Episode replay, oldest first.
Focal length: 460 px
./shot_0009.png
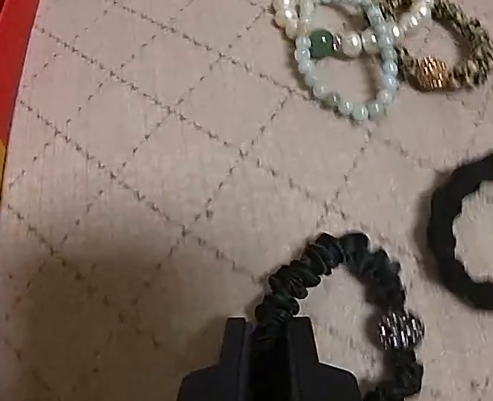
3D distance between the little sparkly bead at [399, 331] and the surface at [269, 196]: 0.059 metres
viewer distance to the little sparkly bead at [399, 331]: 0.121 metres
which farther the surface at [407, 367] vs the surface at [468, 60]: The surface at [468, 60]
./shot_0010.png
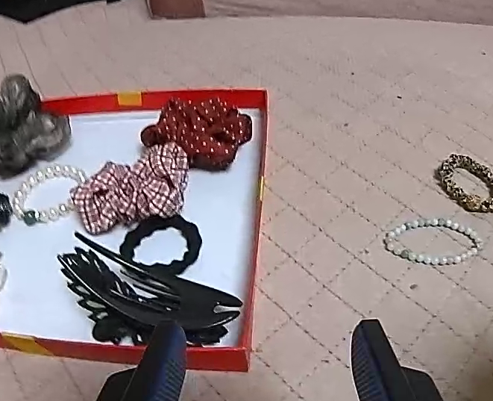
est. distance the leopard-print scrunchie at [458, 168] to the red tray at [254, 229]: 0.190 metres
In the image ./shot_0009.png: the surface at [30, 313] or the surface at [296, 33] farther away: The surface at [296, 33]
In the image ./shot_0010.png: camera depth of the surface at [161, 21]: 0.649 metres
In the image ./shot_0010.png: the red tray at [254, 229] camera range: 0.328 metres
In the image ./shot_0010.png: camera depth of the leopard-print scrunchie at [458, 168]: 0.369 metres
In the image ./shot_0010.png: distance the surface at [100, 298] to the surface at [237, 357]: 0.083 metres
